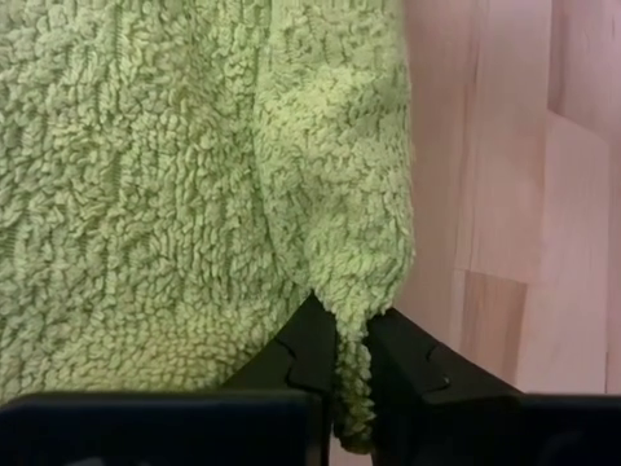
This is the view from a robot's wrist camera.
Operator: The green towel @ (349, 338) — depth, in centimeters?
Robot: 8.4 centimetres
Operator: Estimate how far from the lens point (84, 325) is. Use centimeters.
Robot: 8.4 centimetres
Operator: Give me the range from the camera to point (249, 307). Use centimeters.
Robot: 9.6 centimetres
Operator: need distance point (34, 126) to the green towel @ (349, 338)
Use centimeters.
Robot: 7.4 centimetres
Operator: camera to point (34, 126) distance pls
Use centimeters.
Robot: 8.0 centimetres
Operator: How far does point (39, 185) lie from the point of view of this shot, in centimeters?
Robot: 8.0 centimetres
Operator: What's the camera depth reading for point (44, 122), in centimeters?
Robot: 8.1 centimetres
